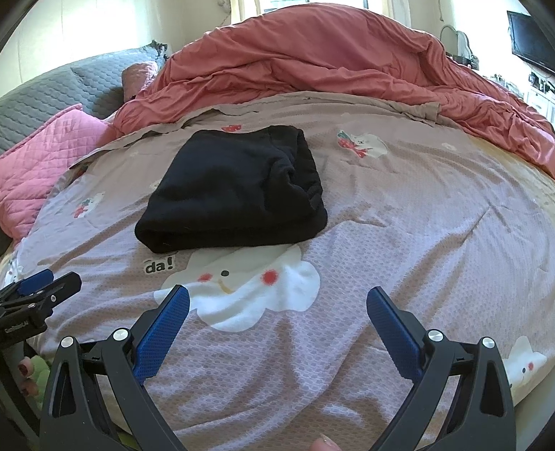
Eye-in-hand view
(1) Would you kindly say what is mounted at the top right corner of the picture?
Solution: A dark flat screen, likely a TV
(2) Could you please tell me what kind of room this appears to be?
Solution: A bedroom
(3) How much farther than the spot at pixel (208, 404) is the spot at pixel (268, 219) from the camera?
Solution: Something like 0.092 metres.
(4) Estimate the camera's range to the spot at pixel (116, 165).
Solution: 0.486 metres, roughly.
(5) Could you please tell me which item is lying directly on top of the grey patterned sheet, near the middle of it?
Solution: A folded black cloth or garment
